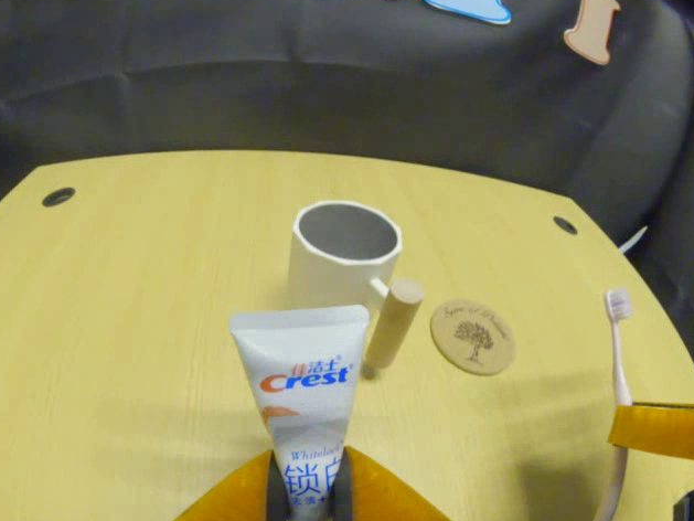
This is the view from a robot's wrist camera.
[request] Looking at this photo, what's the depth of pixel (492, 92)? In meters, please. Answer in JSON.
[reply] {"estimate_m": 0.537}
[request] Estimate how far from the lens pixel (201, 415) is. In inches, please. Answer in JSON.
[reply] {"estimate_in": 8.9}
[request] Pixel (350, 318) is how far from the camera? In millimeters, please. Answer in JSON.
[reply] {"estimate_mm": 84}
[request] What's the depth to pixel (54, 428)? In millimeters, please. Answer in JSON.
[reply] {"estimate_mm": 178}
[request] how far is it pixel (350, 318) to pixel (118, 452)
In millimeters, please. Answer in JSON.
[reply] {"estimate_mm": 241}
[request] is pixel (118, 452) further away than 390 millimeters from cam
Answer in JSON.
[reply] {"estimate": false}
